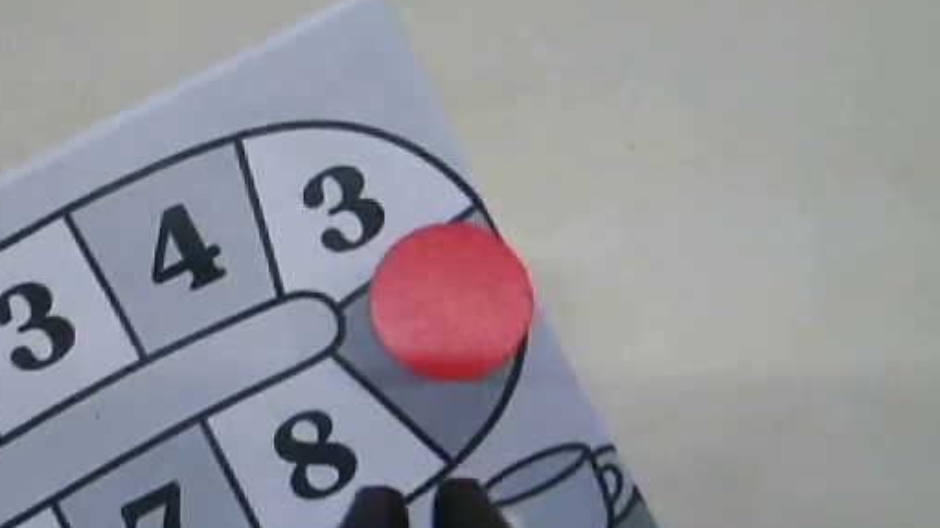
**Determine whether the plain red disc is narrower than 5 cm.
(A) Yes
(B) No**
(A)

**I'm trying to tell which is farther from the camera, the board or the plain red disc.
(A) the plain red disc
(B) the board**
(B)

